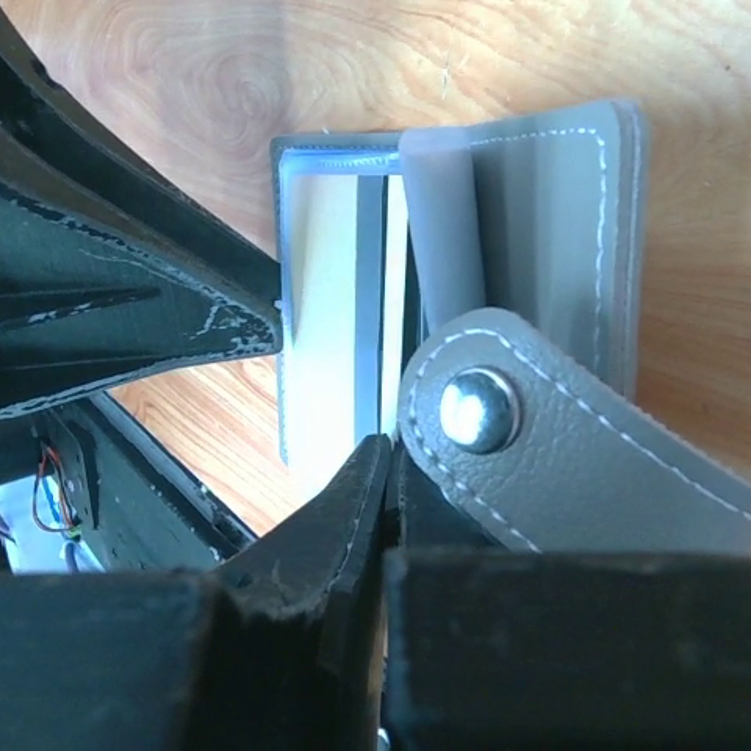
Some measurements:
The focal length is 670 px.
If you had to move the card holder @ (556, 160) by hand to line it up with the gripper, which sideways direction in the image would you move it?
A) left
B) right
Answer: A
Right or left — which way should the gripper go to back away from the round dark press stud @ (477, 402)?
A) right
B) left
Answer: B
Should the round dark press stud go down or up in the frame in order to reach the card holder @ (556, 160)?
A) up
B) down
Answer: A
